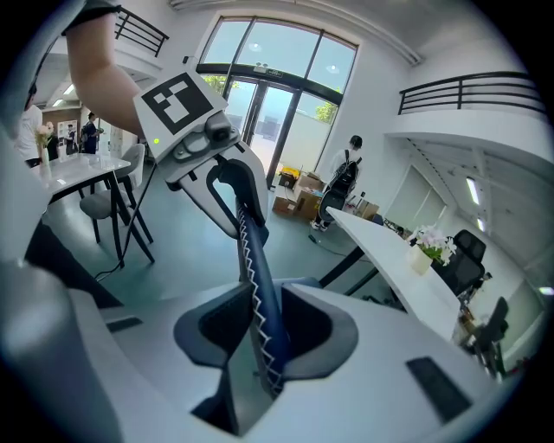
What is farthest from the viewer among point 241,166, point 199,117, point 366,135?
point 366,135

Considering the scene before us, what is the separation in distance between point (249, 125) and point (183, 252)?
285.6 centimetres

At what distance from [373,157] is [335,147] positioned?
972 millimetres

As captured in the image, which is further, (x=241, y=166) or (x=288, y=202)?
(x=288, y=202)

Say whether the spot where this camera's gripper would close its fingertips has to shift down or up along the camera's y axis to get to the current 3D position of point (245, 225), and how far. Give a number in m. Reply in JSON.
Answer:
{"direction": "up", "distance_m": 0.048}

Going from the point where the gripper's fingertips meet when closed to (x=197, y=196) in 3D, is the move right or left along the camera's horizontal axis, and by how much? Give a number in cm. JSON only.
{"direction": "left", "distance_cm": 7.1}

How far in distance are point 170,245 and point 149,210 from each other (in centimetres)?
68.3

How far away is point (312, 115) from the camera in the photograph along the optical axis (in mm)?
2335

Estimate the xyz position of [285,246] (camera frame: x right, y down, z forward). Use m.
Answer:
(0.182, 0.305, 1.545)

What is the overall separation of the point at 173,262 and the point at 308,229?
1.84 m

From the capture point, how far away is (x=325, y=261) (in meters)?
1.50

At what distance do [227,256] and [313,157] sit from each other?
2812 mm

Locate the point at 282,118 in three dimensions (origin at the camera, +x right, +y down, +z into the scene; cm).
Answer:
(27.6, -222.5, 242.5)

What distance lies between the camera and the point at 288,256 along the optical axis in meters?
1.41

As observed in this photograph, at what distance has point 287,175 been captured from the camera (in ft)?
9.00

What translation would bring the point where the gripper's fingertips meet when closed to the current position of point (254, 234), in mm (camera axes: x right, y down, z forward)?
(-10, -39, 28)

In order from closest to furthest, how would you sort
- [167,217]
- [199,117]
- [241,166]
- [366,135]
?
[199,117], [241,166], [167,217], [366,135]

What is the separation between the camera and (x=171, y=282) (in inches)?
28.98

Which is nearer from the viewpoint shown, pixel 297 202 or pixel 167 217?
pixel 167 217

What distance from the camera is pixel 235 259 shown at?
113.6cm

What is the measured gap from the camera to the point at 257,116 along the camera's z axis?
2.42m

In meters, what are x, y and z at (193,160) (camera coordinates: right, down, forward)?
(-0.085, -0.067, 0.126)

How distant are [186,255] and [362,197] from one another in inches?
127.46

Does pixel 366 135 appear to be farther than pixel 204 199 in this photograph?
Yes

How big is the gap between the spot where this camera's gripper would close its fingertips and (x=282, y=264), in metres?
1.25

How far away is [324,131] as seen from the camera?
247.7 cm

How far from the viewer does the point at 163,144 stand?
0.316 feet
